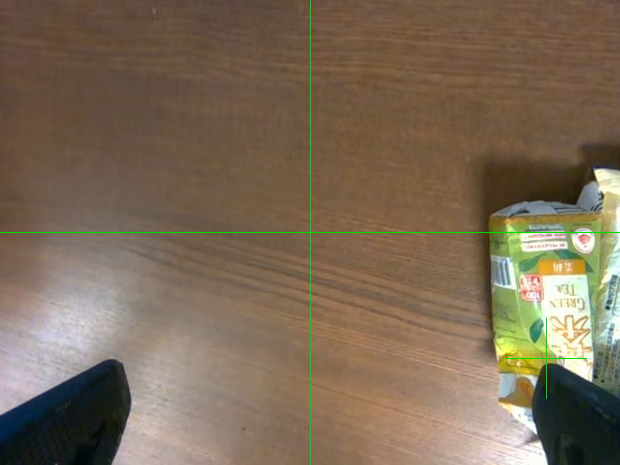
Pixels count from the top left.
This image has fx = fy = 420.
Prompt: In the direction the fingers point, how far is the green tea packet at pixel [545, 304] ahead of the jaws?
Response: Approx. 4.9 inches.

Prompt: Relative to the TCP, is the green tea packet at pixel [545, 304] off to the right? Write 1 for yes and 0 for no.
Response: 1

